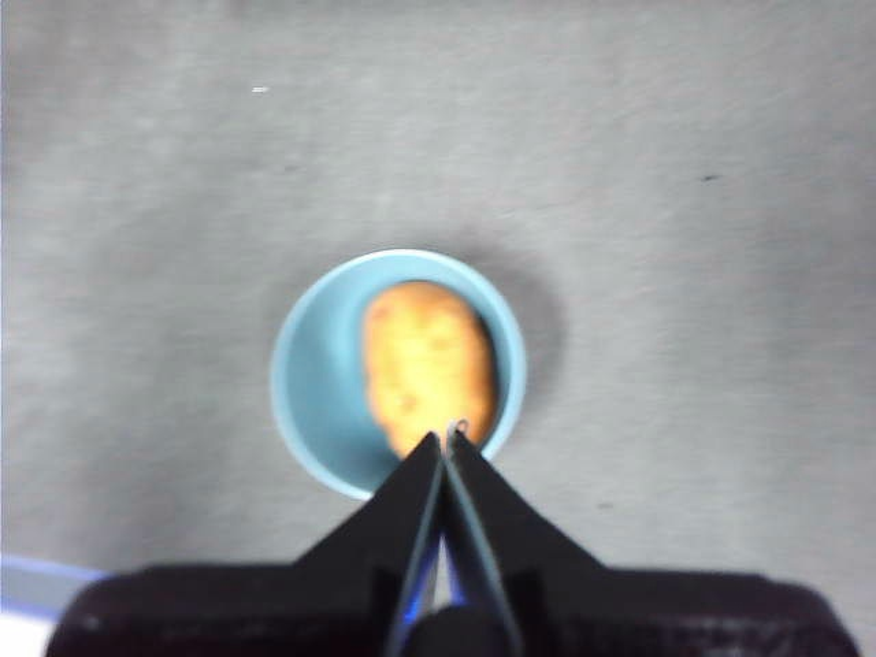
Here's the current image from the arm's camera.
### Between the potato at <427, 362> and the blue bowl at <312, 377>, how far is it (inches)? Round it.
Roughly 3 in.

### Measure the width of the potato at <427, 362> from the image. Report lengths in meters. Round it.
My estimate is 0.06 m.

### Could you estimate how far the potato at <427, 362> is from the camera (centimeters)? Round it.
Around 29 cm.

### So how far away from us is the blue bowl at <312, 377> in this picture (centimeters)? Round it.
Estimated at 32 cm.

